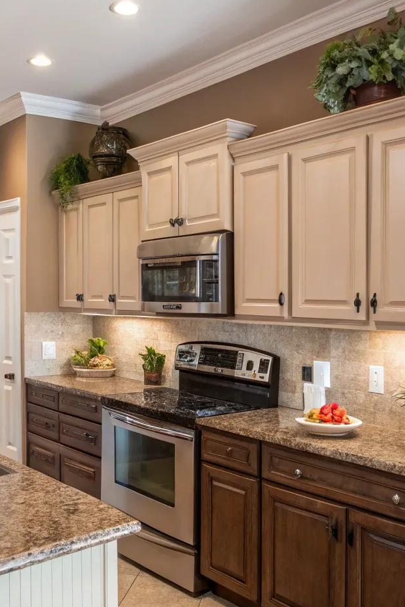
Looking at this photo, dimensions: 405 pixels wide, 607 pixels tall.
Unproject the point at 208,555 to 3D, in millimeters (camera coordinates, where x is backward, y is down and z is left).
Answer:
(-3238, 1234, -26)

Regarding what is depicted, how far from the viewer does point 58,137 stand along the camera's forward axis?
478 cm

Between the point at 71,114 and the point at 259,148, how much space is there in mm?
2064

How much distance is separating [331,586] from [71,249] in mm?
2922

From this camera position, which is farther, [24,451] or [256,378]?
[24,451]

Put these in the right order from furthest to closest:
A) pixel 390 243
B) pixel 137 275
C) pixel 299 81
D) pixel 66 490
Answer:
pixel 137 275 → pixel 299 81 → pixel 390 243 → pixel 66 490

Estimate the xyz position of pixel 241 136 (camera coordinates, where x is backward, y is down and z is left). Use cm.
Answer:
(-349, -87, -20)

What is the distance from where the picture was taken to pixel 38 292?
185 inches

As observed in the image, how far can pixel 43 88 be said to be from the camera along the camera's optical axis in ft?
14.5

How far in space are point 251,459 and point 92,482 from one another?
1364mm

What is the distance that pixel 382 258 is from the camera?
2.73 metres

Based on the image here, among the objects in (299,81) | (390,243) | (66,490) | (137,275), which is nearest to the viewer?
(66,490)

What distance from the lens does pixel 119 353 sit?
4845mm

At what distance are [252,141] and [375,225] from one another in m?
0.84

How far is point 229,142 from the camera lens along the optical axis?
3.42 meters

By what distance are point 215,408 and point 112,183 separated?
1707mm

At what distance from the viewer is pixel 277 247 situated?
3.20 metres

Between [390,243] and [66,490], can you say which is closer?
[66,490]

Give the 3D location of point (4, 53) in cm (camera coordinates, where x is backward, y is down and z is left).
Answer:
(-374, -141, 112)

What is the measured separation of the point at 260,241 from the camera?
3287mm

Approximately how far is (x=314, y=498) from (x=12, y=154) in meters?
3.33

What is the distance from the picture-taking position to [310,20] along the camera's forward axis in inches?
130

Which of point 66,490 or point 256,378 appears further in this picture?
point 256,378
